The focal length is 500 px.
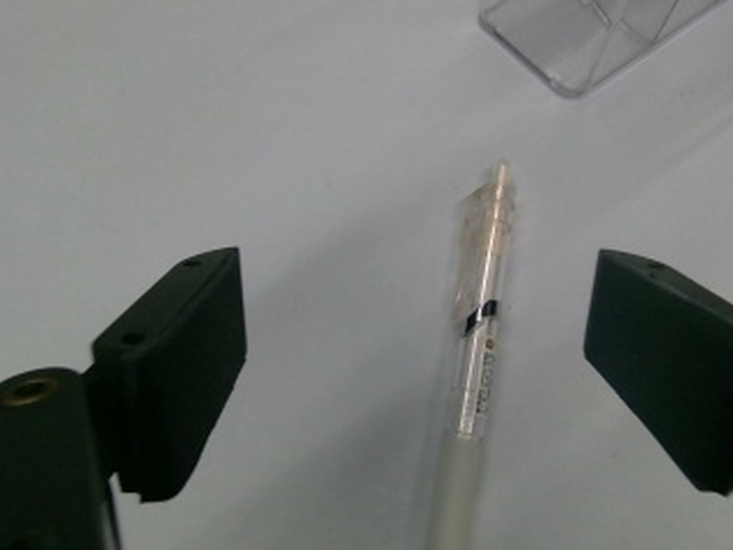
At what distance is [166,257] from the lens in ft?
0.607

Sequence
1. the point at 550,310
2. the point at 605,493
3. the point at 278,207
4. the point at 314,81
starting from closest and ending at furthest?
the point at 605,493 → the point at 550,310 → the point at 278,207 → the point at 314,81

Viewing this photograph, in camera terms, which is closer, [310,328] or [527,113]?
[310,328]

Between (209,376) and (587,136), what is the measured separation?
0.164m

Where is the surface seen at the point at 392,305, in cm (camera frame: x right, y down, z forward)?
(0.9, 1.1, 16.9)

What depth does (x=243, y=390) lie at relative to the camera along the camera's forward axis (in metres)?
0.164

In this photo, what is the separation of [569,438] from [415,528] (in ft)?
0.174

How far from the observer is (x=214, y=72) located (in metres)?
0.216

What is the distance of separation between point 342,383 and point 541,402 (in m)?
0.063

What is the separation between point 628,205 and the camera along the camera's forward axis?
173 mm

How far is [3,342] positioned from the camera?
179mm

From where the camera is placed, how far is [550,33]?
0.203 meters

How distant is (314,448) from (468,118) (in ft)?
0.440

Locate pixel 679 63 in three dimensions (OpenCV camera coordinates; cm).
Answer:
(12.5, -8.5, 19.2)

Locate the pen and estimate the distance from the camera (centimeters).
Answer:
(484,344), 16.1 centimeters

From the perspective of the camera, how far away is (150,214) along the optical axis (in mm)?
193

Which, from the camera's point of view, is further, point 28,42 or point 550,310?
point 28,42

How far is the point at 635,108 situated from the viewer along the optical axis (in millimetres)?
187
